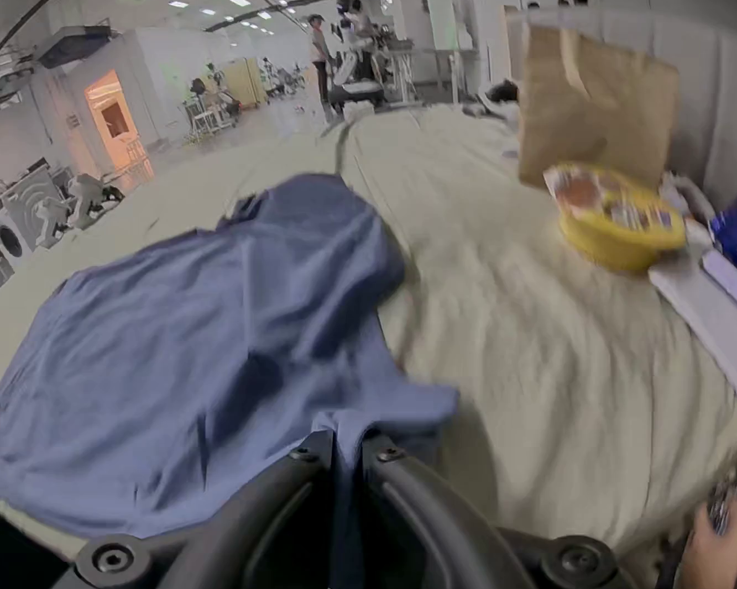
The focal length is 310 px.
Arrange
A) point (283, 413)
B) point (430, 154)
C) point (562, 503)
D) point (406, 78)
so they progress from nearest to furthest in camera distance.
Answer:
point (562, 503) → point (283, 413) → point (430, 154) → point (406, 78)

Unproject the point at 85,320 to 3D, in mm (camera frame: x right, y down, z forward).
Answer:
(-404, 33, 328)

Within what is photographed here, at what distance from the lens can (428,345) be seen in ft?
0.803

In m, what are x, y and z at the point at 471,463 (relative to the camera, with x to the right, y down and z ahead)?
(0.066, 0.104, 0.172)

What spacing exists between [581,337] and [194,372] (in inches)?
13.34

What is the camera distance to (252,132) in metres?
4.002

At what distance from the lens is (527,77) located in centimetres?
32.6

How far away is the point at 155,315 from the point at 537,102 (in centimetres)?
56.3

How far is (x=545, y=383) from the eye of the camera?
0.204 m

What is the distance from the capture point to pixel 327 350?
0.811 ft

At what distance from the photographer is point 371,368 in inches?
9.22

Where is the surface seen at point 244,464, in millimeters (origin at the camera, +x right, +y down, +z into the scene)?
(-83, 116, 182)

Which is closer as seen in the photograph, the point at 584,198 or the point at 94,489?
the point at 94,489

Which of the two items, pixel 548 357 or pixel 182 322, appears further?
pixel 182 322

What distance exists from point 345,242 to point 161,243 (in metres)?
0.322

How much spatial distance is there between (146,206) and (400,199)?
2.180ft

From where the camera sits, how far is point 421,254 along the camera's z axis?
33.3cm

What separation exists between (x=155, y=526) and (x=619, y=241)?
458mm

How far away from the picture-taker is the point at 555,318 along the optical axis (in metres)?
0.246

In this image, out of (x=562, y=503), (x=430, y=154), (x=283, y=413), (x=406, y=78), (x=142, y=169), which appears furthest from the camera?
(x=142, y=169)

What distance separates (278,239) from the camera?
0.382 metres

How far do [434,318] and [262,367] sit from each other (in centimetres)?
14.9

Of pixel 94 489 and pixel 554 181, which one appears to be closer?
pixel 94 489
